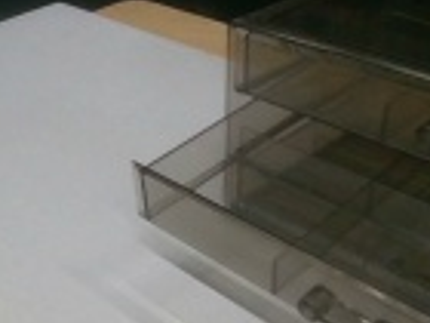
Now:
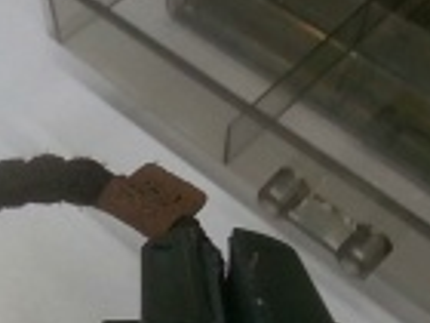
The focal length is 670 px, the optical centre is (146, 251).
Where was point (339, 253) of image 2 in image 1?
out of view
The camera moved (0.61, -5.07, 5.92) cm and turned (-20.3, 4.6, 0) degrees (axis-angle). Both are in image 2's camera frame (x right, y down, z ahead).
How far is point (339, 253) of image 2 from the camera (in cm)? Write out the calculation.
Same point in image 1: out of view, so can't triangulate
Estimated depth ≈ 16.5 cm
